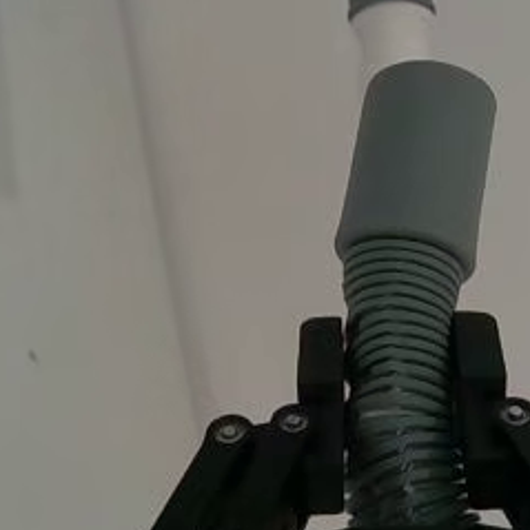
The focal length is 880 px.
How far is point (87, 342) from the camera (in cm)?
37.4
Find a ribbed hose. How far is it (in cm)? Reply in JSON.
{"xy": [402, 284], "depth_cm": 16.7}
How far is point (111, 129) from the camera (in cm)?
45.2
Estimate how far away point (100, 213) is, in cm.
41.6
